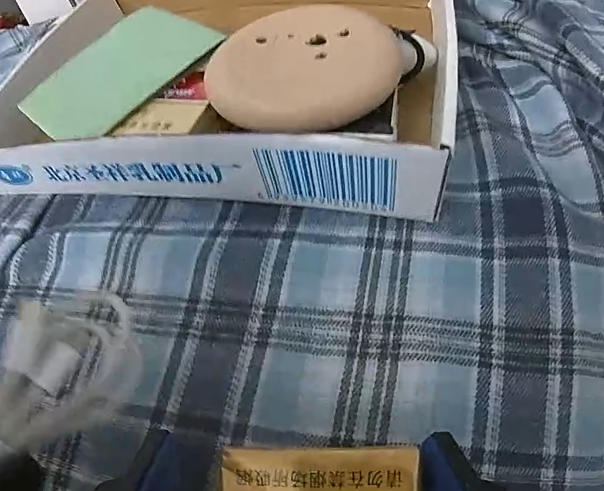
<question>If I'm looking through this camera, how far away is pixel (x=123, y=427)? Answer in a sentence.</question>
<answer>In camera coordinates, pixel (x=123, y=427) has a depth of 14 centimetres.</answer>
<question>Which one is more distant from the lens: pixel (x=436, y=28) or pixel (x=198, y=235)? Answer in a sentence.</question>
<answer>Of pixel (x=436, y=28) and pixel (x=198, y=235), the one sitting further away is pixel (x=436, y=28).</answer>
<question>Pixel (x=94, y=205) is how far from the camera? Answer in a sentence.</question>
<answer>Pixel (x=94, y=205) has a depth from the camera of 20 centimetres.</answer>
<question>Please compute the straight-line distance between pixel (x=536, y=358) and pixel (x=123, y=427). Answer in a sentence.</question>
<answer>The 3D distance between pixel (x=536, y=358) and pixel (x=123, y=427) comes to 14 centimetres.</answer>
